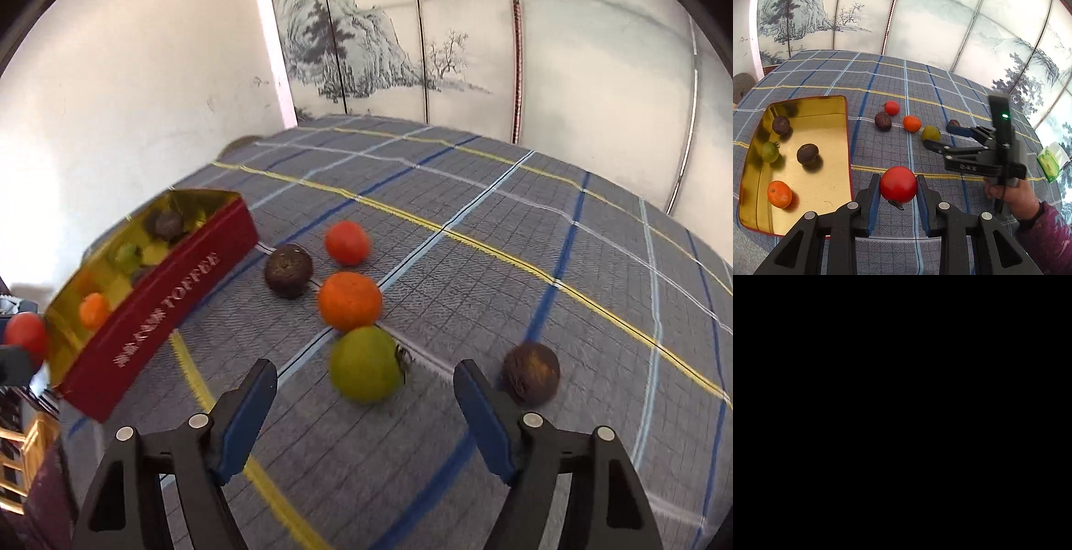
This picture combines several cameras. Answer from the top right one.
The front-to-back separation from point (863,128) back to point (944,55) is 56.4 cm.
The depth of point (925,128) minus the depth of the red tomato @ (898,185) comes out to 17.9 cm.
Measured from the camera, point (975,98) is 50.6 cm away.
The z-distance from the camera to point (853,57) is 49.9 cm.
